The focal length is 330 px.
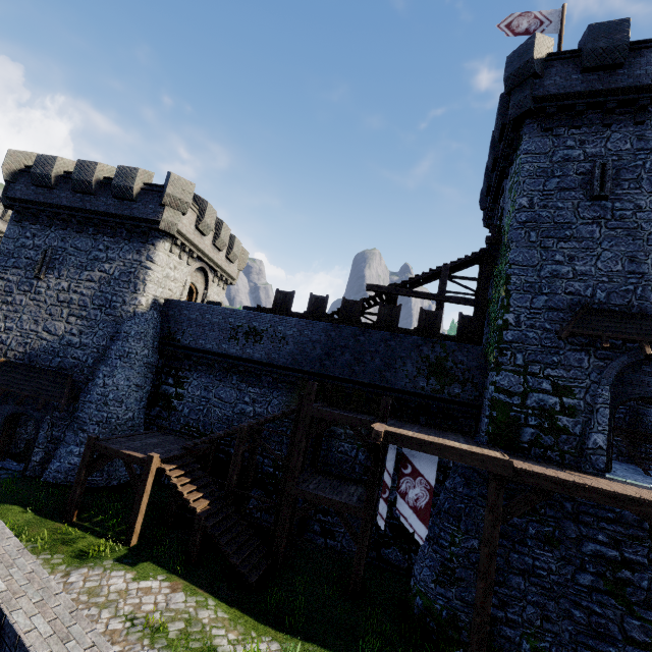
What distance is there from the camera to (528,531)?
1060 centimetres

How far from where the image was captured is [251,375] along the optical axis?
58.1ft

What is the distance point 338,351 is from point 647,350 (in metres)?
11.3

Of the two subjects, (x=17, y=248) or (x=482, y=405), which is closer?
(x=482, y=405)

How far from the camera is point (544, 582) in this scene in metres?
10.1

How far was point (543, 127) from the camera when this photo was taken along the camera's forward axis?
13.7m

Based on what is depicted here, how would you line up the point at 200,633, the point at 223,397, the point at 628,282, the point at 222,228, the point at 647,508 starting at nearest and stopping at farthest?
1. the point at 647,508
2. the point at 200,633
3. the point at 628,282
4. the point at 223,397
5. the point at 222,228

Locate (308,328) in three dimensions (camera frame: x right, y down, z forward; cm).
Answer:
(-92, 13, 1689)

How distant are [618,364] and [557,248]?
185 inches

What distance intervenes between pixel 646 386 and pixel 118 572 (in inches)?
742

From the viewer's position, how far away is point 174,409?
60.5 ft

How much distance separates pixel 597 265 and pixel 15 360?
2793 centimetres

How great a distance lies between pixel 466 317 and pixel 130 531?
16531mm

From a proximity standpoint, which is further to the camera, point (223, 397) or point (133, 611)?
point (223, 397)

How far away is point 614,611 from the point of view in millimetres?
9398

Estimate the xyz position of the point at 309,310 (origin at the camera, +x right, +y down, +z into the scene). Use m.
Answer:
(-0.93, -0.88, 18.09)

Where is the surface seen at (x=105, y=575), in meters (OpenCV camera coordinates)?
(-6.84, 7.73, 10.12)

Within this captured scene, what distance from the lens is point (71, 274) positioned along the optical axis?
18.4 m

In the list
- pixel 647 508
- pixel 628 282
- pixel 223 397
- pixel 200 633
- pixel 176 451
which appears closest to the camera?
pixel 647 508

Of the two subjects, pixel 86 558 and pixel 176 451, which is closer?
pixel 86 558

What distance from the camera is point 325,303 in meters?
17.9

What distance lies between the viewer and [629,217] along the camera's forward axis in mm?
12062

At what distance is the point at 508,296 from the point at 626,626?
1038 centimetres
